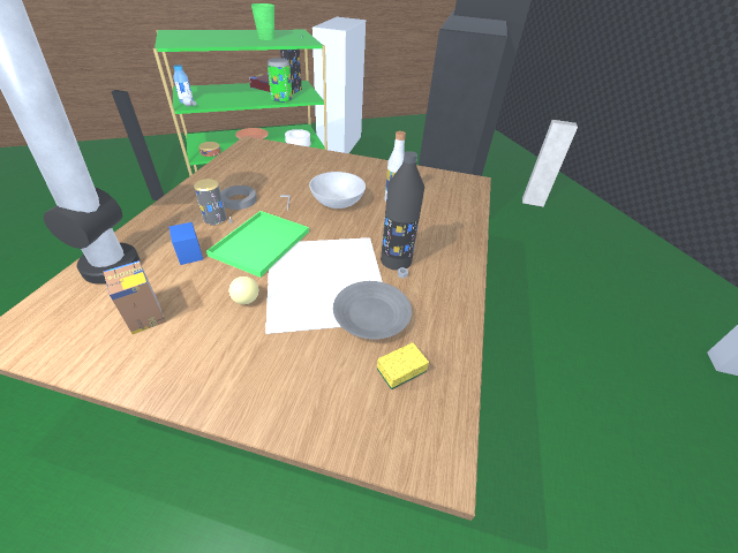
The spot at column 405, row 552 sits 113.8 cm from the camera.
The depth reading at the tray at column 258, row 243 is 106.7 cm.
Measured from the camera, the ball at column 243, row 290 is 85.3 cm away.
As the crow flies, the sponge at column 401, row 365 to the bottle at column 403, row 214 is 36.0 cm.
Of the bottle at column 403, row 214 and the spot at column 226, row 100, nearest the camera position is the bottle at column 403, row 214.
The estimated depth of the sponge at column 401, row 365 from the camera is 75.0 cm.
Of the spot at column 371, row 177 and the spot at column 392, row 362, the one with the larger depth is the spot at column 371, row 177.
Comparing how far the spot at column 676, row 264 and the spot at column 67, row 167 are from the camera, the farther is the spot at column 676, row 264.
